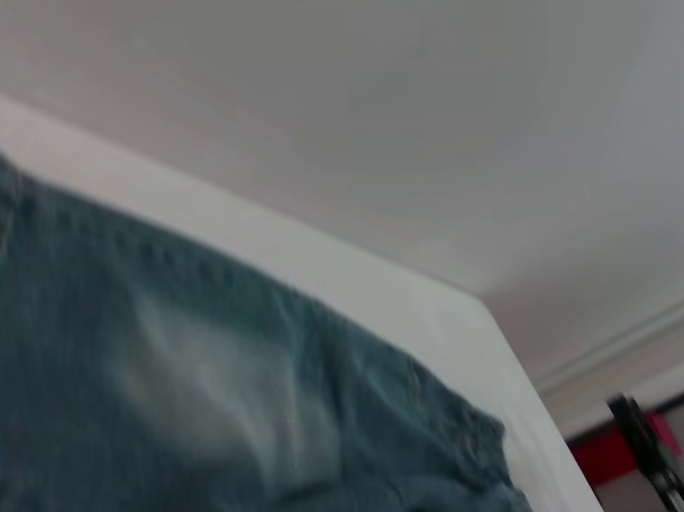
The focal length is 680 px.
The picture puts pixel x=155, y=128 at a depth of 17.9 inches.
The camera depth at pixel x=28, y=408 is 10.7 inches.
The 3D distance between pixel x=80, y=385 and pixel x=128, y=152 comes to 8.0 inches.
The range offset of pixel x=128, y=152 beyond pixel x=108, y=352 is 5.3 inches.
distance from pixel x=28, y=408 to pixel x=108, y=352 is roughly 2.2 inches
